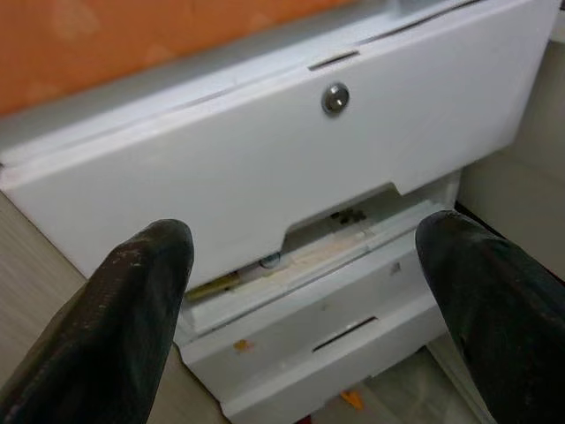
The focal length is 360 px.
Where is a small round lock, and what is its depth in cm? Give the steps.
Pixel: (335, 98)
Endpoints: (324, 110), (346, 87)
Apparent size = sqrt((346 - 324)**2 + (110 - 87)**2) = 32 px
Physical size ~ 2.1 cm
Depth = focal length * physical size / apparent size = 360 * 2.1 / 32 = 23.6 cm
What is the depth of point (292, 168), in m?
0.26
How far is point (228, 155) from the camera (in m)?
0.24
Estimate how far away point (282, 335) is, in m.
0.46
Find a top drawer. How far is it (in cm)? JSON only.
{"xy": [266, 169], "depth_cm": 25.4}
